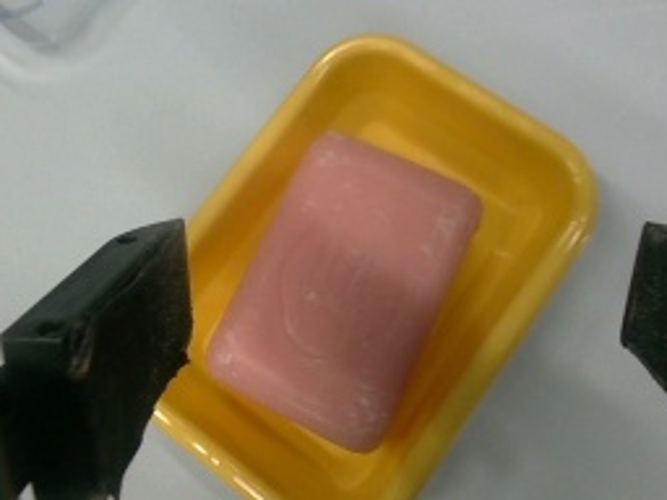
**the dish at (376, 92) or the pink soap bar at (329, 313) nearer to camera**
The pink soap bar.

**Judging from the image, how far is the pink soap bar at (329, 313) from the dish at (376, 92) (m)?**
0.08m.

**how big is the pink soap bar at (329, 313) lengthwise
I need it in m.**
0.07m.

